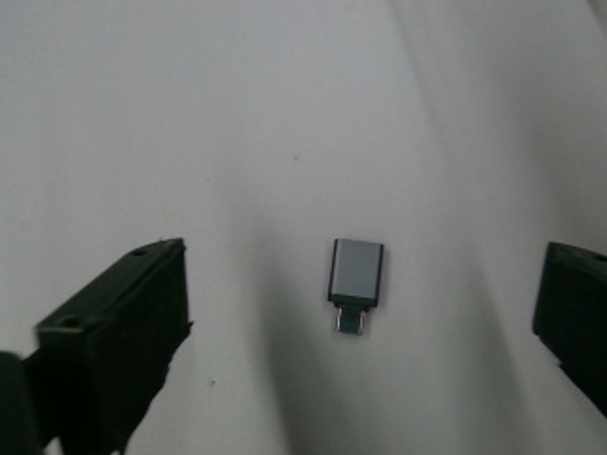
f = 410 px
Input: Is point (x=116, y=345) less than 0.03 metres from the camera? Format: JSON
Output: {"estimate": false}
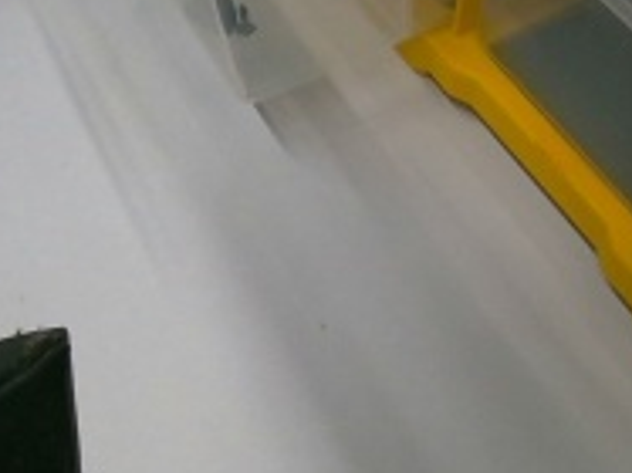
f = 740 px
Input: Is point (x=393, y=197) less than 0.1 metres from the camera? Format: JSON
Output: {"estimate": false}
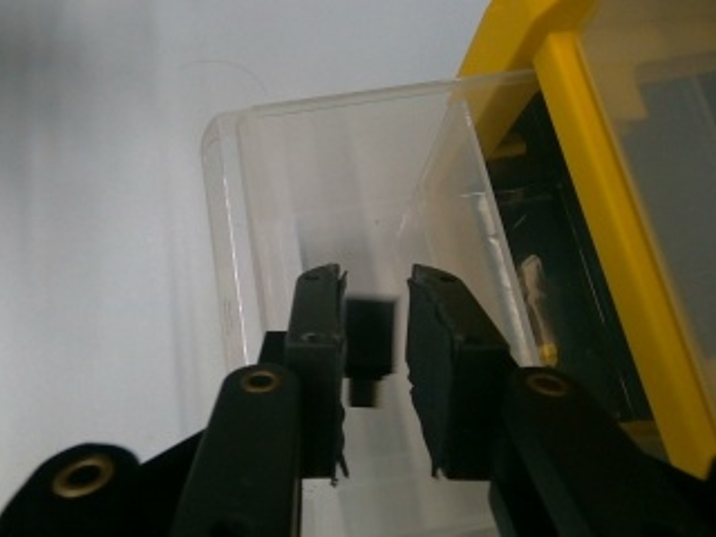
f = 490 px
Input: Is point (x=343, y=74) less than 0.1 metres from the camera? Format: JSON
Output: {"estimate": false}
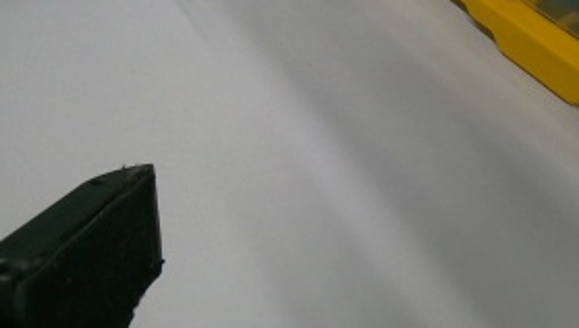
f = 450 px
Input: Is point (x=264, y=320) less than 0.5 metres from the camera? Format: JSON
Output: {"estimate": true}
